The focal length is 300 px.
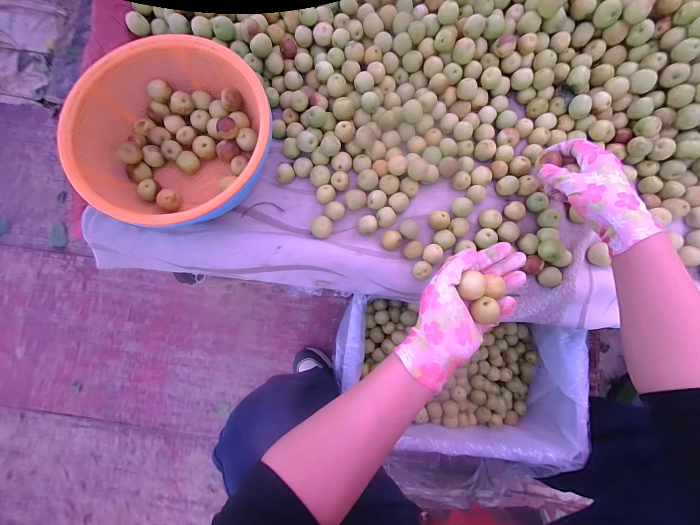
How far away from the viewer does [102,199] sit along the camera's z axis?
0.376 m

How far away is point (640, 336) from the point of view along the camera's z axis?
1.124 ft

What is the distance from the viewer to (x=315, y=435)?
0.272 metres

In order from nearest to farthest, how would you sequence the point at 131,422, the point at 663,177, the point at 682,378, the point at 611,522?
the point at 682,378, the point at 611,522, the point at 663,177, the point at 131,422

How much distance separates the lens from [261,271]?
45.8 cm

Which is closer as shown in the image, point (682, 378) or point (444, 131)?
point (682, 378)

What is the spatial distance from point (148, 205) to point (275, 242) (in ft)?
0.610

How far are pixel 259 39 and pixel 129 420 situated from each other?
3.280 feet

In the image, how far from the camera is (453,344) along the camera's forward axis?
0.299 meters

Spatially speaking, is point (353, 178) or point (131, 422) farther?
point (131, 422)

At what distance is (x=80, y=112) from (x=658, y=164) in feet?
2.796

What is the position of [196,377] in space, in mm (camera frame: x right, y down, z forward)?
(-418, 312, 822)

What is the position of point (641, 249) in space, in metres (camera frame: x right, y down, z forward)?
(0.322, -0.015, 0.334)

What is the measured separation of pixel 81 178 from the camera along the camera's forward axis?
37.5cm

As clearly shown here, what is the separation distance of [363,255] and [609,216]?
294 millimetres

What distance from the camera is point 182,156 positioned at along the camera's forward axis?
0.445m

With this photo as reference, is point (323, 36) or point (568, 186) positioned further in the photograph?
point (323, 36)

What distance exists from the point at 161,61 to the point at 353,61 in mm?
286

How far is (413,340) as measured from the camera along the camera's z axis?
0.305m

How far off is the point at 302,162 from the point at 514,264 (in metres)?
0.329

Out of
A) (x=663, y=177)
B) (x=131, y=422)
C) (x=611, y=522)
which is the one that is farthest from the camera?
(x=131, y=422)

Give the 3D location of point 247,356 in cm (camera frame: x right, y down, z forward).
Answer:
(-28.0, 25.7, 82.8)

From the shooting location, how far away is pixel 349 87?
0.490 m
